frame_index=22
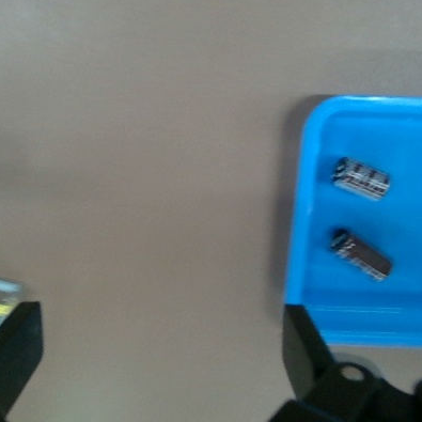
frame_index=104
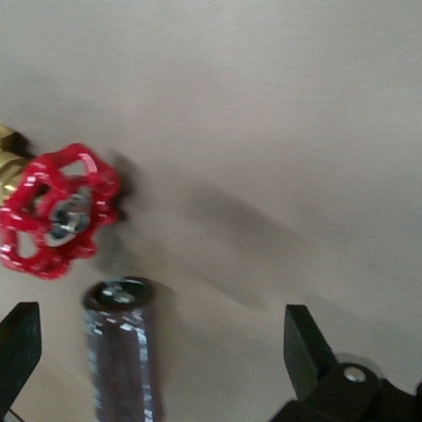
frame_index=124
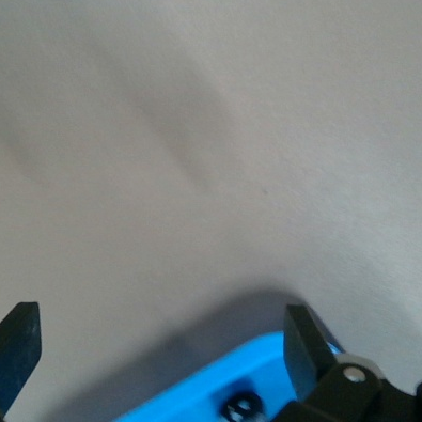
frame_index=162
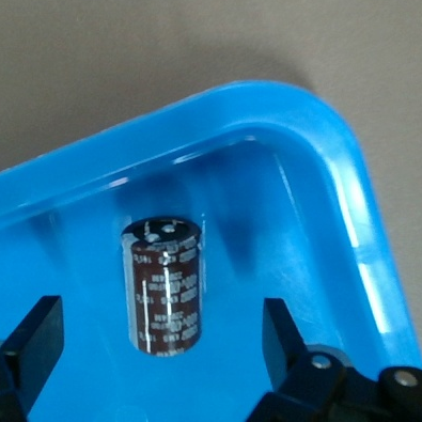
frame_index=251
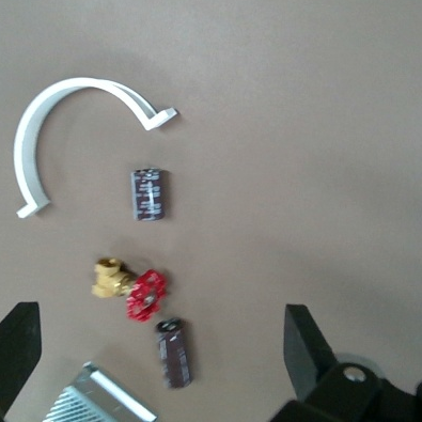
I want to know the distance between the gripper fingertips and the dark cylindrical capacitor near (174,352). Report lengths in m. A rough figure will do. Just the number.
0.27
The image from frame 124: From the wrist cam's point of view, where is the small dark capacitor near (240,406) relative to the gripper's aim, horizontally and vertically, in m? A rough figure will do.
right: 0.04, down: 0.09
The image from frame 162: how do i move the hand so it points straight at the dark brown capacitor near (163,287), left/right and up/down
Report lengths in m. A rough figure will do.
right: 0.00, up: 0.02
